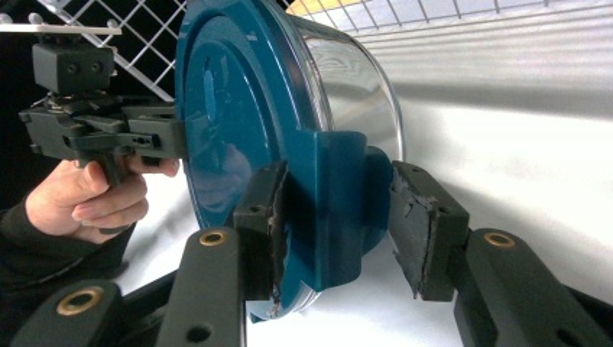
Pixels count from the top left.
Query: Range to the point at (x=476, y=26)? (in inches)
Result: 8.1
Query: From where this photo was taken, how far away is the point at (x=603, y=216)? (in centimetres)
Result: 11.2
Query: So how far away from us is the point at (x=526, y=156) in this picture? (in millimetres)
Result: 140
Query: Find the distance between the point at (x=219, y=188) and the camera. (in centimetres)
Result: 17.8
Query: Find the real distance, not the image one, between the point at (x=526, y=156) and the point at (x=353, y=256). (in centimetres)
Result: 10.1
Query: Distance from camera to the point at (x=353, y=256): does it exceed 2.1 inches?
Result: yes
